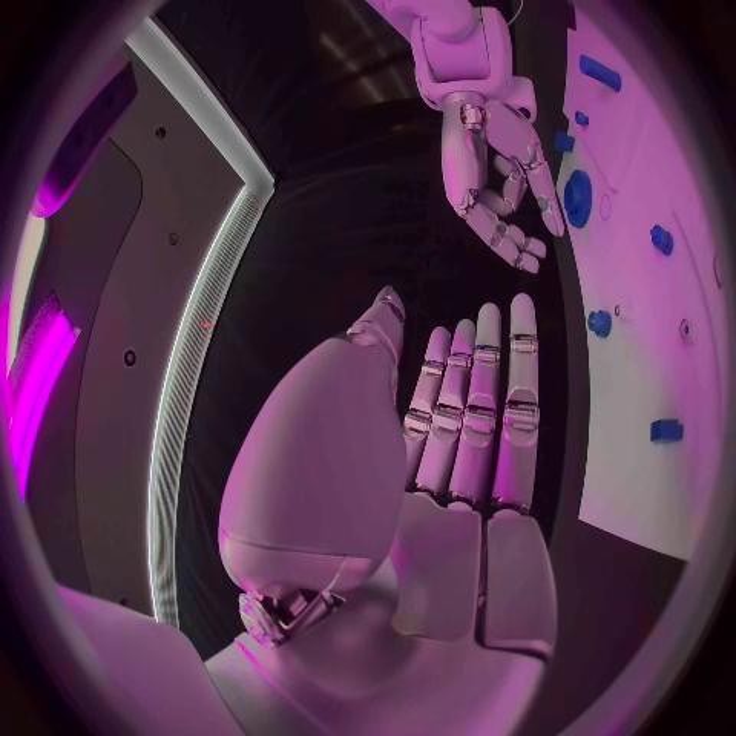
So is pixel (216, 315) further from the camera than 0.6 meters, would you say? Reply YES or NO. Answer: YES
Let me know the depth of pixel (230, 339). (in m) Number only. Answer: 0.948
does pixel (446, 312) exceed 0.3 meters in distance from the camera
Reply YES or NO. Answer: YES
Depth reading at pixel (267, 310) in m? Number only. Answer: 0.889
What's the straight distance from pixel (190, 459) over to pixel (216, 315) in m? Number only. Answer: 0.694
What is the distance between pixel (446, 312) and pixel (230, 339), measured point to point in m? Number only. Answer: 1.026
